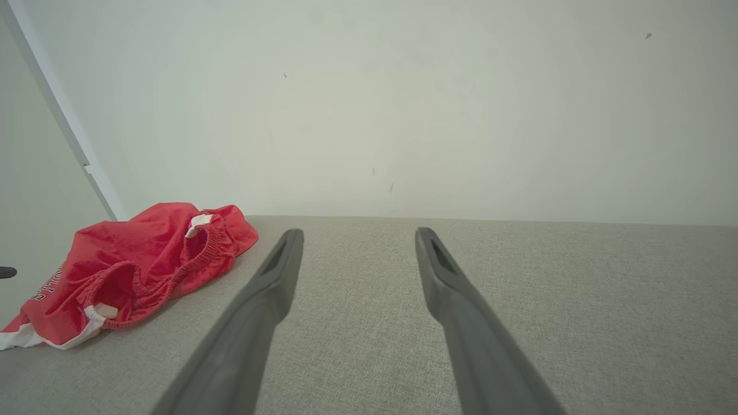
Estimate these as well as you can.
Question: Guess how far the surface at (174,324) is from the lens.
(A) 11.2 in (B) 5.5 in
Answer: A

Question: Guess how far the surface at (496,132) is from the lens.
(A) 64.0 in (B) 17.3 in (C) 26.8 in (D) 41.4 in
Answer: B

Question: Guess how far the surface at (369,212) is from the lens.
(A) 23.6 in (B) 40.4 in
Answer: A

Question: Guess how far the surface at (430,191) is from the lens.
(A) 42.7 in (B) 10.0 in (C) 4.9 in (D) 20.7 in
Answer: D

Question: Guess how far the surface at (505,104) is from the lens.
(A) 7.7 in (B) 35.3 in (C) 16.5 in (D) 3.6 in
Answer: C

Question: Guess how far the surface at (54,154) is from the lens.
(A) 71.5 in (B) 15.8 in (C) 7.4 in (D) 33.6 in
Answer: D

